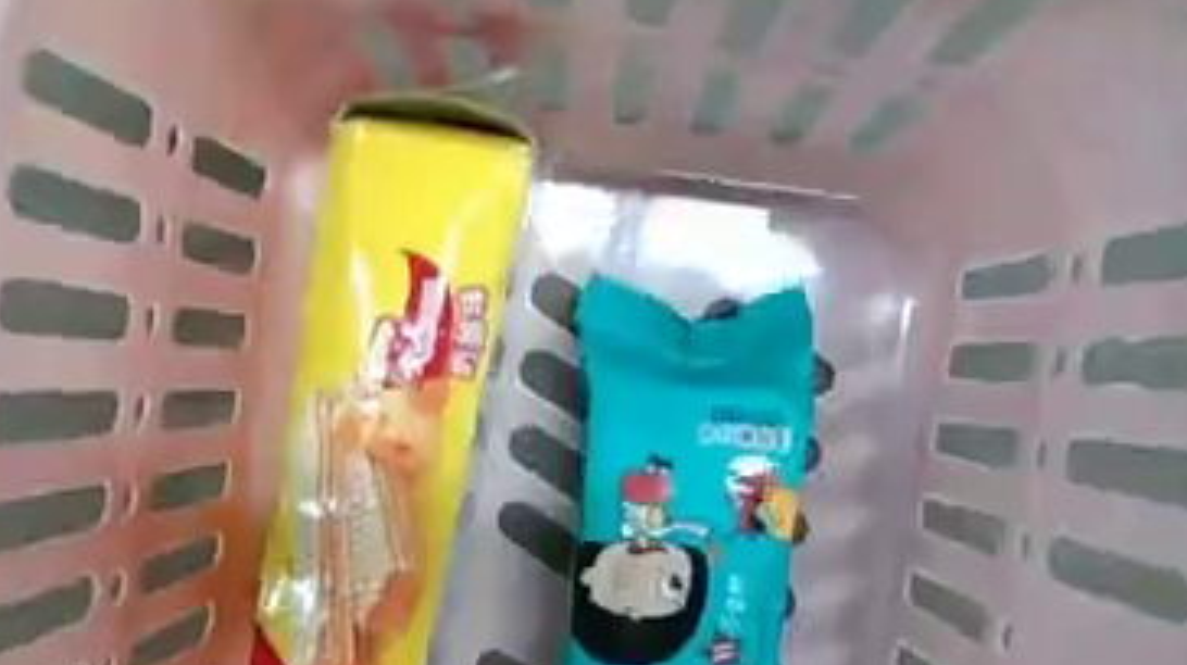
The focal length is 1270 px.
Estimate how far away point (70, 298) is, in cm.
19.9
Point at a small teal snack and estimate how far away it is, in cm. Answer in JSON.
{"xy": [699, 402], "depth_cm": 26.6}
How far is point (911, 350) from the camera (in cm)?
29.0
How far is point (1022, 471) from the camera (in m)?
0.230
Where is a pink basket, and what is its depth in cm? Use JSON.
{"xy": [1136, 60], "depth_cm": 17.7}
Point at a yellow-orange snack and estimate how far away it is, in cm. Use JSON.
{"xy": [425, 190], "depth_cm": 20.5}
